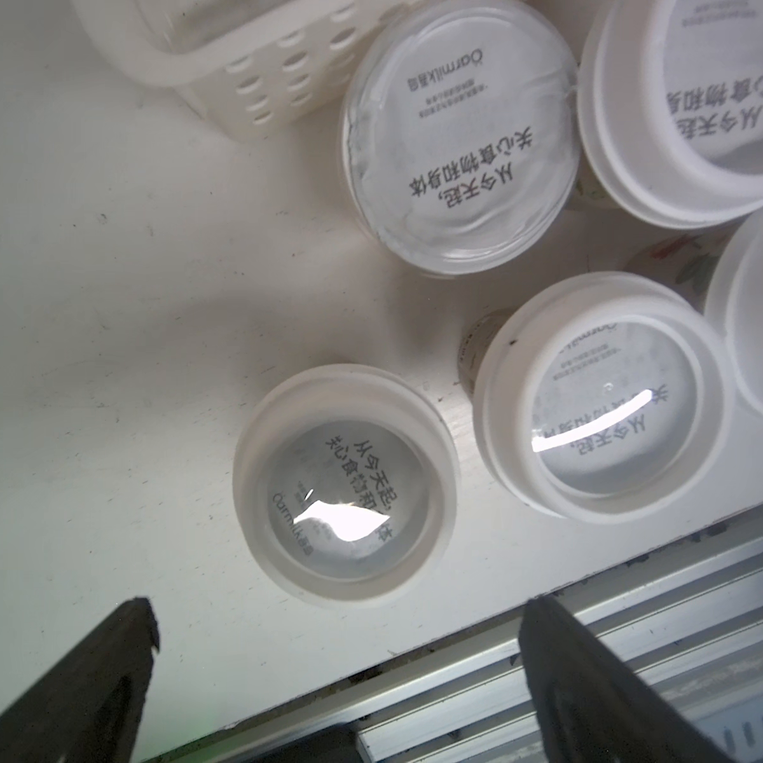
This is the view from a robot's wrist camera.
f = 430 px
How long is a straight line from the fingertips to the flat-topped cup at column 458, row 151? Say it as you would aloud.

twelve centimetres

